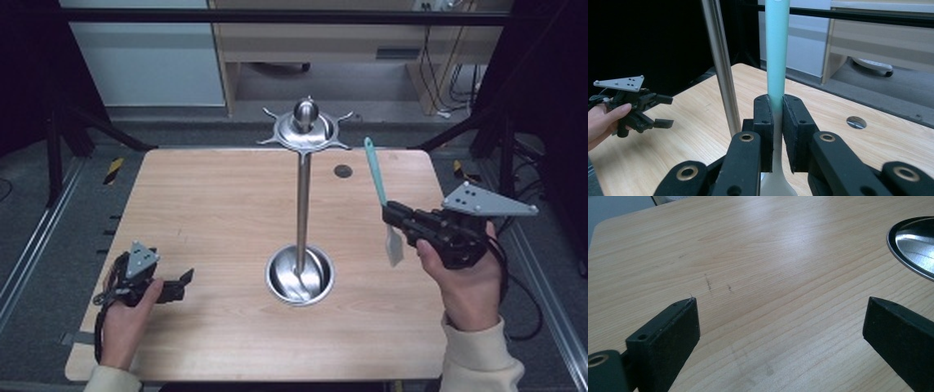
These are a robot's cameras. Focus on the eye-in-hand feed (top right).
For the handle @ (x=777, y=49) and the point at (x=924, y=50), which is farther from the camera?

the point at (x=924, y=50)

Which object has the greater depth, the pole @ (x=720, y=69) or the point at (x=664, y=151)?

the point at (x=664, y=151)

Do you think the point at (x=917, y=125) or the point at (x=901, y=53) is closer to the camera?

the point at (x=917, y=125)

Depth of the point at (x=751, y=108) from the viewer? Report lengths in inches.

about 22.0 inches

